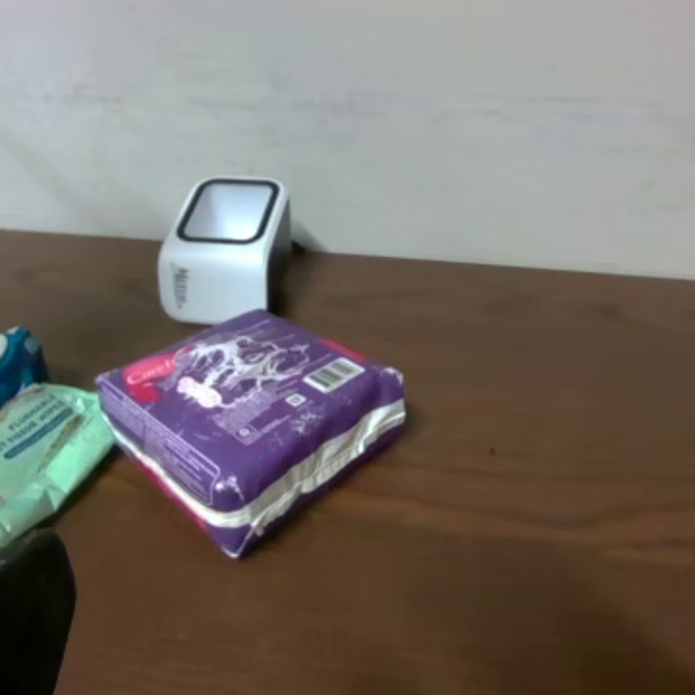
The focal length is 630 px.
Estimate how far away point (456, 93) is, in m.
0.53
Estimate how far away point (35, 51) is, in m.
0.57
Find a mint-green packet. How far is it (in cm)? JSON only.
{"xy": [0, 473], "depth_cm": 31.1}
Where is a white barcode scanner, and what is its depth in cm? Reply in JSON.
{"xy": [224, 253], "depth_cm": 46.8}
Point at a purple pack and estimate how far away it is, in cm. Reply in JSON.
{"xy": [250, 412], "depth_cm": 30.8}
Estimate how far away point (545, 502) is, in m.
0.34
